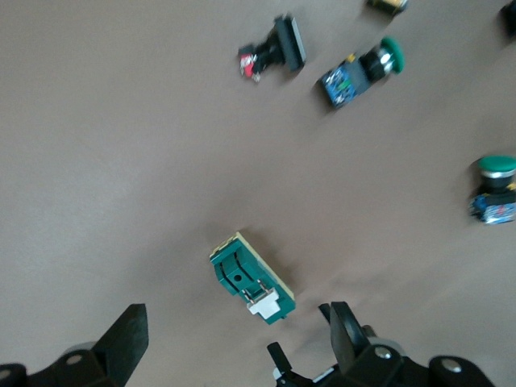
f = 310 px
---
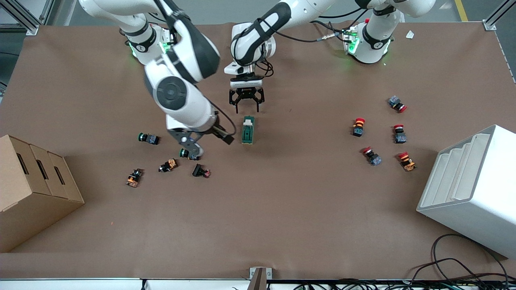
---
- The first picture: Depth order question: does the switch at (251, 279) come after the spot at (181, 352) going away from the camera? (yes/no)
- No.
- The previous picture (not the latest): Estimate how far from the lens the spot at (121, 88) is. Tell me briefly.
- Looks like 32.8 cm.
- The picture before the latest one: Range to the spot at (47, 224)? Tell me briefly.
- Estimated at 37.4 cm.
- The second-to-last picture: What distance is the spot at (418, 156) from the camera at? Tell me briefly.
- Approximately 36.2 cm.
